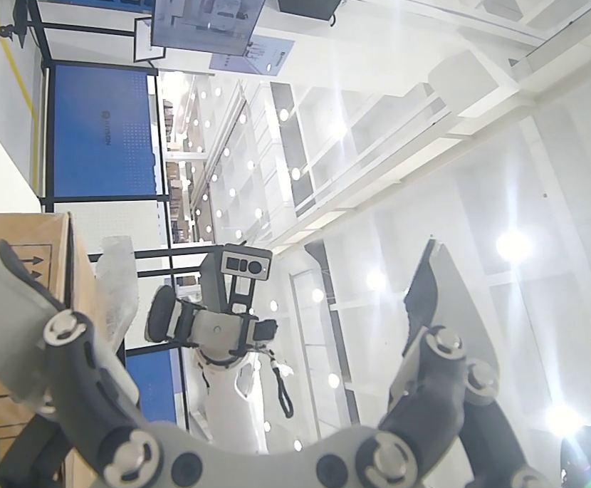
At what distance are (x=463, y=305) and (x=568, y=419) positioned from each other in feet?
17.375

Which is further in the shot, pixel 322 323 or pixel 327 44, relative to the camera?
pixel 322 323

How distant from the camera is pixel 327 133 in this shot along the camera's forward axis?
529.8 centimetres

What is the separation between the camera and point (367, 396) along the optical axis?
5.217 m

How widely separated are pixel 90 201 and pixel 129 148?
643mm

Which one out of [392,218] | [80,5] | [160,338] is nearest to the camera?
[160,338]

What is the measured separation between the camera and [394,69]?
13.800 feet

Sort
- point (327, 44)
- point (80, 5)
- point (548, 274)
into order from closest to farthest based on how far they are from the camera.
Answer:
point (80, 5), point (327, 44), point (548, 274)

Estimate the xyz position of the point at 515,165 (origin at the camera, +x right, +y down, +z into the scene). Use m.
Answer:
(2.715, -0.967, 4.342)

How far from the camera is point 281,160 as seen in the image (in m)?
5.557

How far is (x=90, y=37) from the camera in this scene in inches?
112.91

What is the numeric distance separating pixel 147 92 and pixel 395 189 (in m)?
3.624

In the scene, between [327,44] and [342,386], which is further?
[342,386]

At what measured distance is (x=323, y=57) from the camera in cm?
378.5

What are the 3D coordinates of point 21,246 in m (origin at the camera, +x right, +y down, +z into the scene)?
(-0.168, 0.002, 0.191)

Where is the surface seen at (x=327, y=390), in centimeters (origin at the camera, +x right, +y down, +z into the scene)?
(51.7, 234.9, 563.0)

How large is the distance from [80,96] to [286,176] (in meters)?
3.265

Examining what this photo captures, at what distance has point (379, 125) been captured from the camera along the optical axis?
4.943 metres

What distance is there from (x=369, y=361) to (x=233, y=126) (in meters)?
4.302

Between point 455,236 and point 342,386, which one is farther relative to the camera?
point 342,386

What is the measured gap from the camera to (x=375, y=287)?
514.7cm

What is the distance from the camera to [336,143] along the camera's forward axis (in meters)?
5.246

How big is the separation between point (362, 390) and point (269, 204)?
325.9 centimetres
